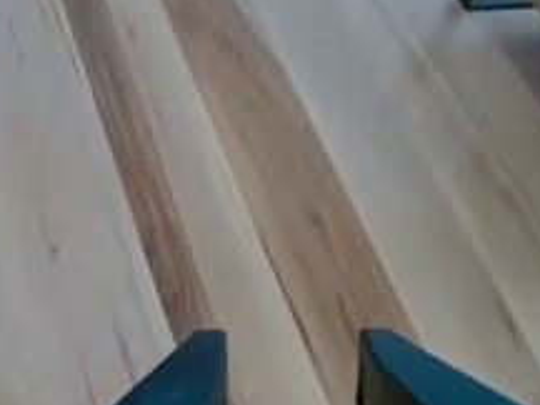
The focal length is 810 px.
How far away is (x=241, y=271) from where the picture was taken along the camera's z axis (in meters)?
0.293

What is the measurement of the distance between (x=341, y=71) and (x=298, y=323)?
0.445ft

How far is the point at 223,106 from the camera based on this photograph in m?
0.339

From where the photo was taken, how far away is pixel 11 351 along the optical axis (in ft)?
0.820

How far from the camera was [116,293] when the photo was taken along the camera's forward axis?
27.3cm

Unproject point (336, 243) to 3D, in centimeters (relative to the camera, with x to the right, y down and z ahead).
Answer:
(2.5, 1.6, 31.2)

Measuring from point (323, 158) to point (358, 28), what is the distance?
89 millimetres

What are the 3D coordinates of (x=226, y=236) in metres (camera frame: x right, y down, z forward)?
(-0.017, 0.013, 0.300)

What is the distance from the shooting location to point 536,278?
330mm

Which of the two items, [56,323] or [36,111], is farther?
[36,111]

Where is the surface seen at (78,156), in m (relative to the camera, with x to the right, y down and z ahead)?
(-0.072, -0.017, 0.303)

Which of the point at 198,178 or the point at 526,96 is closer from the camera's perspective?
the point at 198,178

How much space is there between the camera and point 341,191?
0.329 metres

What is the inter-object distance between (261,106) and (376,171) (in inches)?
2.18

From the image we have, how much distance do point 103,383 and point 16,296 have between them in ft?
0.137

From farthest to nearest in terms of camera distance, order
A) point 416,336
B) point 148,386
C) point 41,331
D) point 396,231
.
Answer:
point 396,231 > point 416,336 > point 41,331 > point 148,386

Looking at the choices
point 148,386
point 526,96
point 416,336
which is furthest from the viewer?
point 526,96

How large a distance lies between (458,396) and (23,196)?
0.229 m

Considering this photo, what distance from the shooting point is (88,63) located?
13.07 inches

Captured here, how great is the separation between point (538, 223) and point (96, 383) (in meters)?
0.200

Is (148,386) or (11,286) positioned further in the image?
(11,286)

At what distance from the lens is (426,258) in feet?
1.051

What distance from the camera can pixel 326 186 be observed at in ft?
1.077
